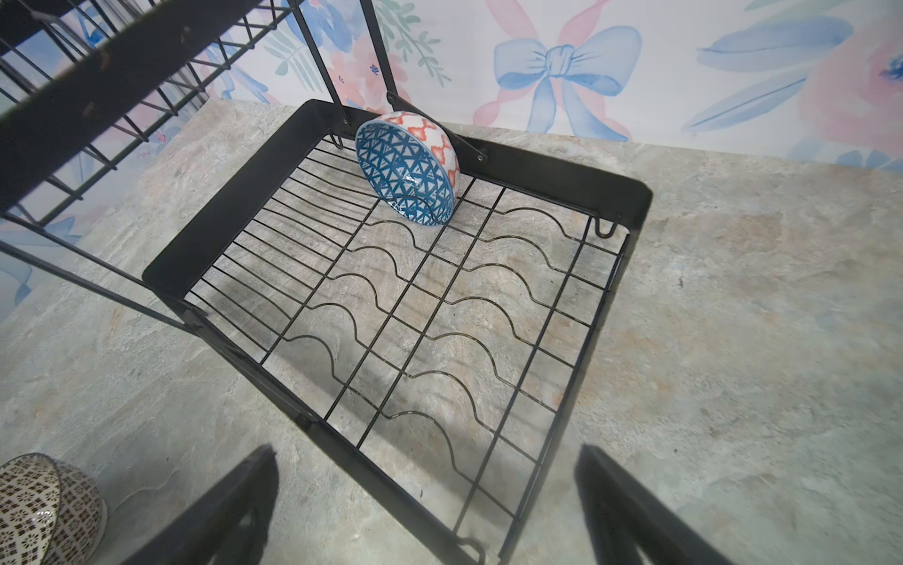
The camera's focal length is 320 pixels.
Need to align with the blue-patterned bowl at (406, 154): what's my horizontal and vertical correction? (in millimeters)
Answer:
left by 20 and up by 49
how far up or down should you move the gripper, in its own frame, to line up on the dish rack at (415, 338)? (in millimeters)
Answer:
down by 91
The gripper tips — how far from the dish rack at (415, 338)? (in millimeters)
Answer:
205
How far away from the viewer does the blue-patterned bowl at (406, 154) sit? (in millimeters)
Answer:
350
